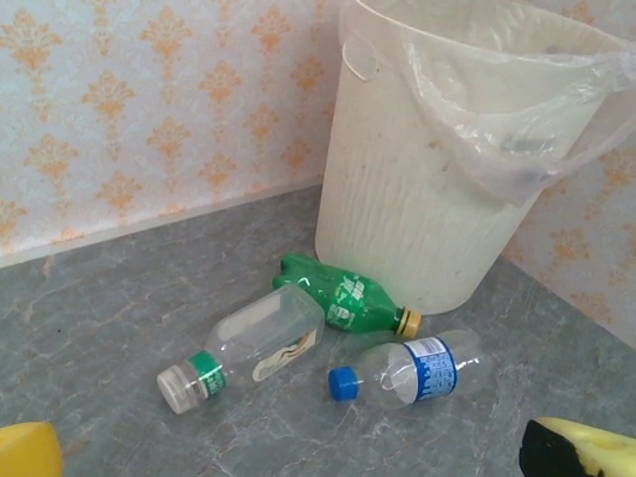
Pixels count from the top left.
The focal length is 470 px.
Question: whats the distance gripper tips -> the bin at x=406, y=210
Tell me briefly.
Answer: From the fingertips, the distance to the bin at x=406, y=210 comes to 39.8cm.

